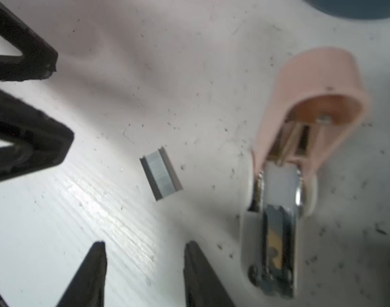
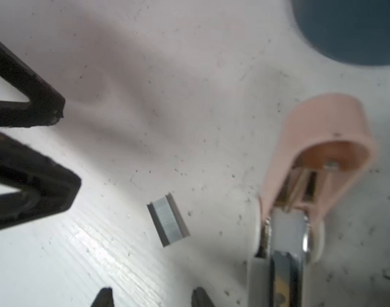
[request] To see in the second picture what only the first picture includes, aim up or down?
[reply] Down
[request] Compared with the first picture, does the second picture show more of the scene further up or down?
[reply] Up
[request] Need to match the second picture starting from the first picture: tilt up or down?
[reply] Up
